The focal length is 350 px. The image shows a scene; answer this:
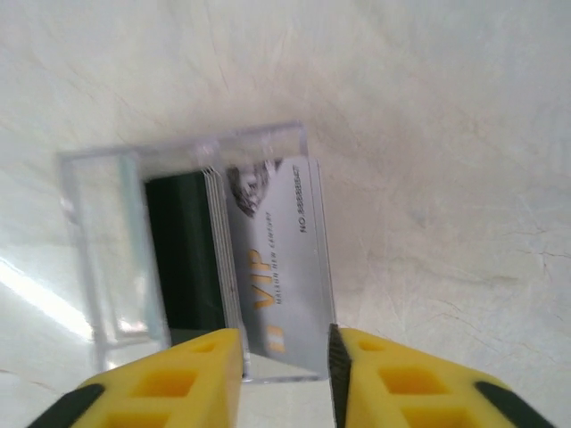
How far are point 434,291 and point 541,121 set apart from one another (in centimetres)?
11.5

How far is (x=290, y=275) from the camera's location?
0.137 metres

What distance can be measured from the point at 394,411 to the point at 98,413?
47mm

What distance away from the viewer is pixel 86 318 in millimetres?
193

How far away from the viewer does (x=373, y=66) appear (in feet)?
0.620

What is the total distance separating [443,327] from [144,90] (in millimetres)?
217

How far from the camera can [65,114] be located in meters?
0.180

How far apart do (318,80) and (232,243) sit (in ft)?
0.344

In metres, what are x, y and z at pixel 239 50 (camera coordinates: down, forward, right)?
(-0.086, 0.183, -0.022)

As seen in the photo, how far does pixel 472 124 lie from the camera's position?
197 millimetres

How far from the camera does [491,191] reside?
0.202 metres

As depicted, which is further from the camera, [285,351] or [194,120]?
[194,120]

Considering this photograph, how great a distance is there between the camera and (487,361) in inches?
8.44

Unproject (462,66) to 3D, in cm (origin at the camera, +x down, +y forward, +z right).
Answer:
(-8.3, 19.3, 10.0)

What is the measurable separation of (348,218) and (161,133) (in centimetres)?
11.1

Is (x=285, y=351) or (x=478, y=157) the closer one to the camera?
(x=285, y=351)

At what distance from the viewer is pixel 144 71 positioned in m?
0.181

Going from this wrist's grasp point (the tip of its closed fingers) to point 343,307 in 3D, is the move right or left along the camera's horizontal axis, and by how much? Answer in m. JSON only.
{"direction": "right", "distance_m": 0.034}

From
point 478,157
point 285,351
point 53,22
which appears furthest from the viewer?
point 478,157

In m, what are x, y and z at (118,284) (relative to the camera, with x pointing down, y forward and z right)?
(0.038, 0.191, -0.089)

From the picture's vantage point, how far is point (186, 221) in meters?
0.138

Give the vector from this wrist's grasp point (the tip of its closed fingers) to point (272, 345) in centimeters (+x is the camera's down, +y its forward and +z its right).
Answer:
(1.8, 5.0, -0.5)

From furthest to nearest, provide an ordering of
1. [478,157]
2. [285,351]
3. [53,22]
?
[478,157] → [53,22] → [285,351]

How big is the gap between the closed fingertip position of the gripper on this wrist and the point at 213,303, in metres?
0.054

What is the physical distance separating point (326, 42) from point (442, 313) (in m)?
0.169

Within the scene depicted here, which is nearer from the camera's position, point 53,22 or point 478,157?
point 53,22

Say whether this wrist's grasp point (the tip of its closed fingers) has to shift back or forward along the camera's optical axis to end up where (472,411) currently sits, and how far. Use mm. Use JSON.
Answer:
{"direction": "back", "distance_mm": 38}
